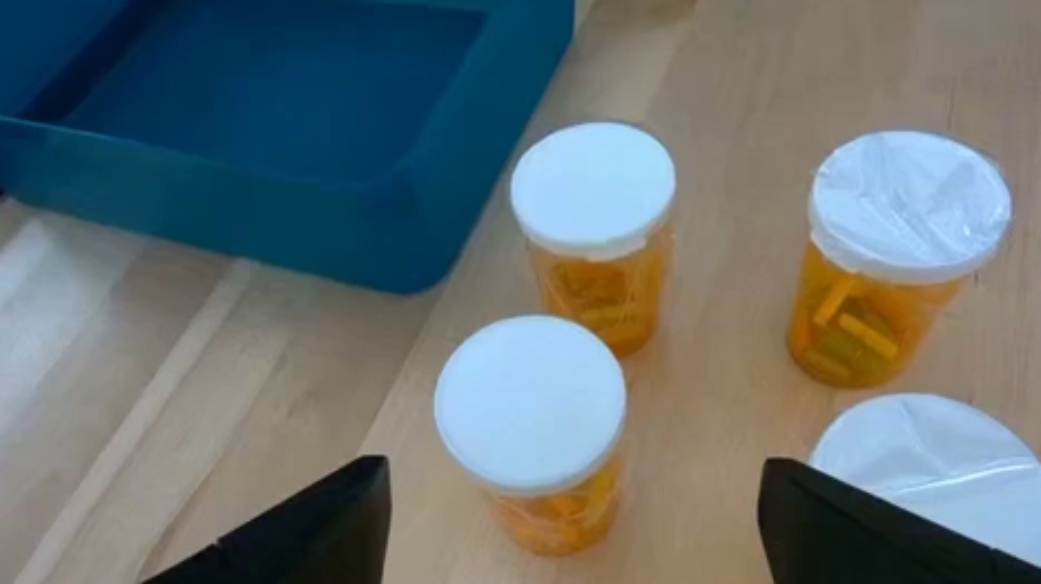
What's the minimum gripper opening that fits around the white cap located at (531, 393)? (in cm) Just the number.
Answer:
4.4
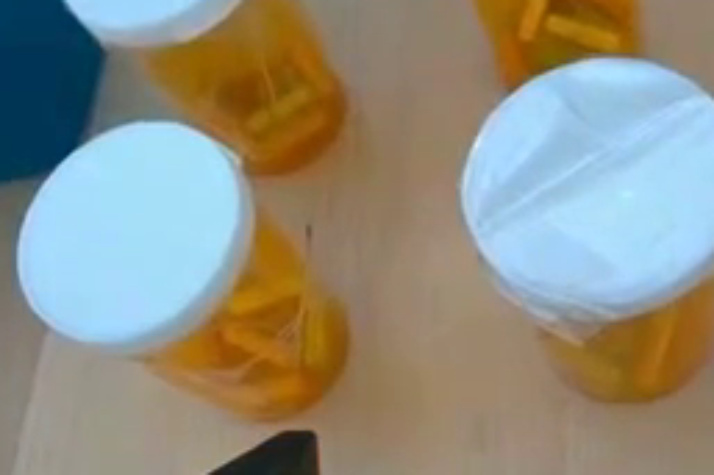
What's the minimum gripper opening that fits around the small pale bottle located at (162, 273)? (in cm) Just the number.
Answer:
4.0
